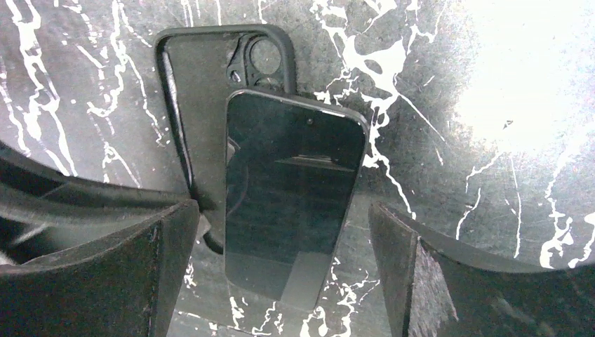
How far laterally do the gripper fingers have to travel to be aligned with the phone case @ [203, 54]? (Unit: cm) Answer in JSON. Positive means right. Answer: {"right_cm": -4.2}
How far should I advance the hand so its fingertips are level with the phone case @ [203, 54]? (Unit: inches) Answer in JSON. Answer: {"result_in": 2.8}
